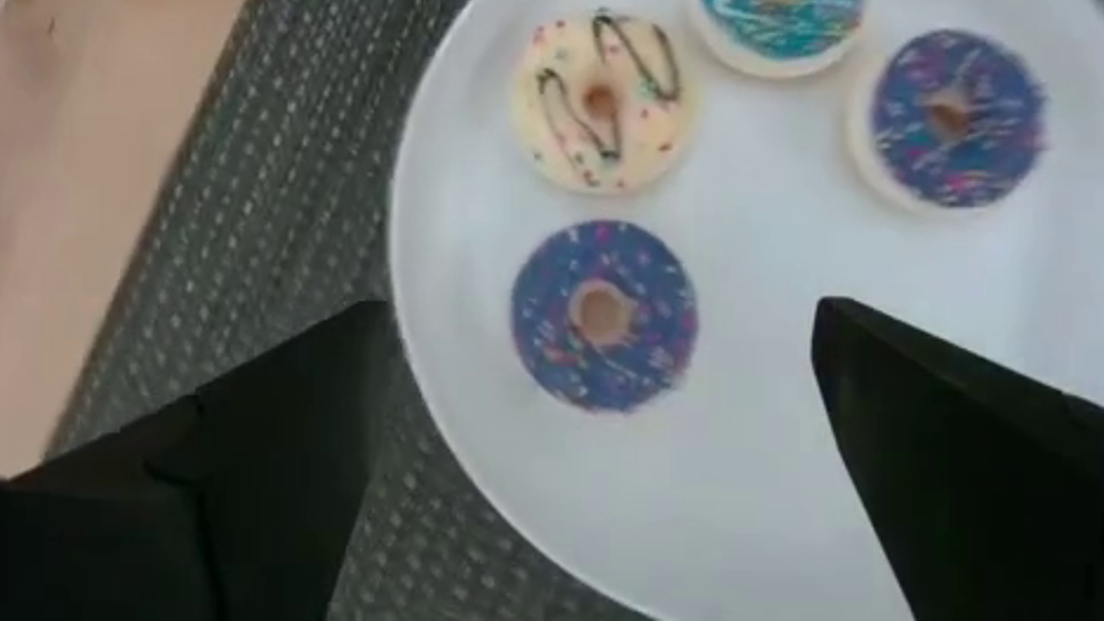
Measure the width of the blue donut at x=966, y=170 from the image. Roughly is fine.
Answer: 0.04 m
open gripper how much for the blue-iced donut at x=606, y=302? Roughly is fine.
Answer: 0.05 m
